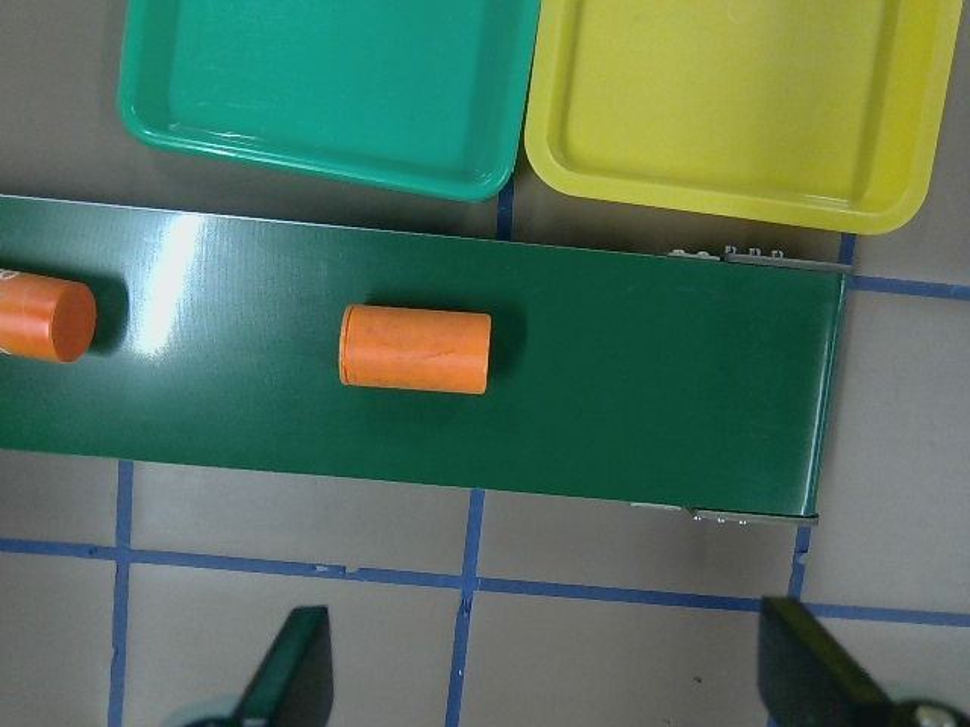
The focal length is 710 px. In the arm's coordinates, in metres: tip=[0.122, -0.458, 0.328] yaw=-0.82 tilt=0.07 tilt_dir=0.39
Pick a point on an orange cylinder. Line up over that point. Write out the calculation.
Orange cylinder: pixel (391, 347)
Spot straight below the gripper: (499, 438)
Gap right in the picture ≈ -0.059 m
Gap up in the picture ≈ 0.057 m
Picture right, in the arm's axes = (cos(yaw), sin(yaw)) = (cos(-0.82), sin(-0.82)) = (0.682, -0.731)
Picture up, in the arm's axes = (-sin(yaw), cos(yaw)) = (0.731, 0.682)
Move = gap right * picture right + gap up * picture up = -0.059 * (0.682, -0.731) + 0.057 * (0.731, 0.682) = (0.001, 0.082) m
Target = tip + move = (0.122, -0.458) + (0.001, 0.082) = (0.123, -0.376) m
Length of the move = sqrt(0.001^2 + 0.082^2) = 0.082 m
Lined up before moving (within 0.02 m)? 0.082 >= 0.02, so no
